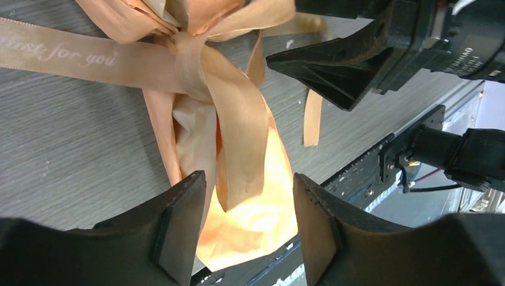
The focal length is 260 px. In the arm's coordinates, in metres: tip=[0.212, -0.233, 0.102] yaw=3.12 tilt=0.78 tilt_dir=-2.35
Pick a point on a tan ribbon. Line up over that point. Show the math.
Tan ribbon: at (189, 50)
Where the gripper would land: (247, 175)
Offset right in the picture ~ -0.024 m
Offset up in the picture ~ 0.068 m
Picture right, in the arm's axes = (cos(yaw), sin(yaw)) = (cos(3.12), sin(3.12)) = (-1.000, 0.022)
Picture up, in the arm's axes = (-sin(yaw), cos(yaw)) = (-0.022, -1.000)
Move = offset right * picture right + offset up * picture up = -0.024 * (-1.000, 0.022) + 0.068 * (-0.022, -1.000) = (0.023, -0.069) m
New position = tip + move = (0.212, -0.233) + (0.023, -0.069) = (0.235, -0.302) m
Distance to move = sqrt(0.023**2 + (-0.069)**2) = 0.073 m
Lined up already (within 0.02 m)? 0.073 >= 0.02, so no
